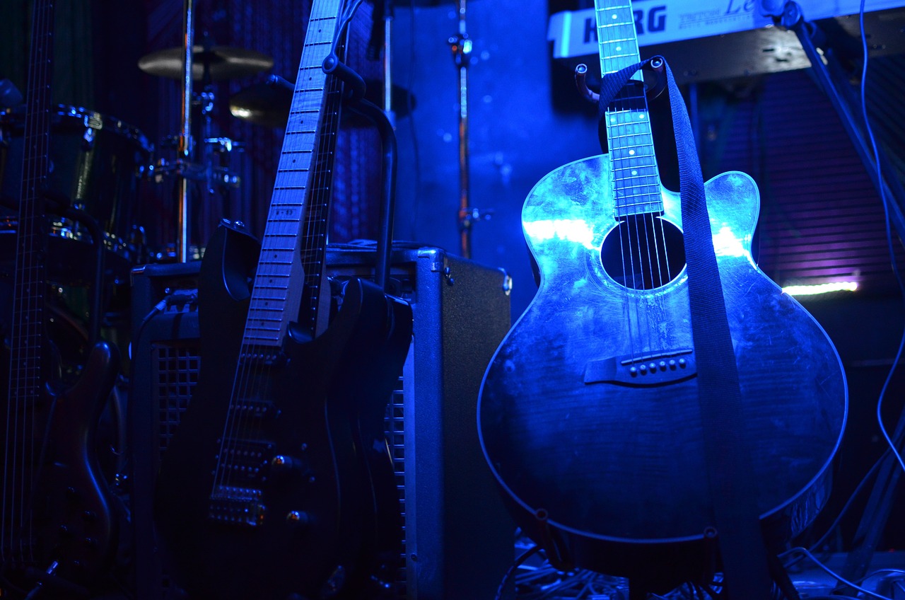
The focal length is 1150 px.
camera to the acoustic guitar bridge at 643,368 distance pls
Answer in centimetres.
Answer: The depth is 129.1cm.
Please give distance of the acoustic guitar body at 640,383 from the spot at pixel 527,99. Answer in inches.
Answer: About 58.3in.
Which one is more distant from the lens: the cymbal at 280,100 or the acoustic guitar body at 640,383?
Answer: The cymbal, it's more distant.
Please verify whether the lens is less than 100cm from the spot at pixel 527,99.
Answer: no
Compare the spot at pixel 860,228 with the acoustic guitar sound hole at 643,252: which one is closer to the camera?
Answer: Closer: the acoustic guitar sound hole at 643,252
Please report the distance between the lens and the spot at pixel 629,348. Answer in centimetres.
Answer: I'd estimate 131.2cm.
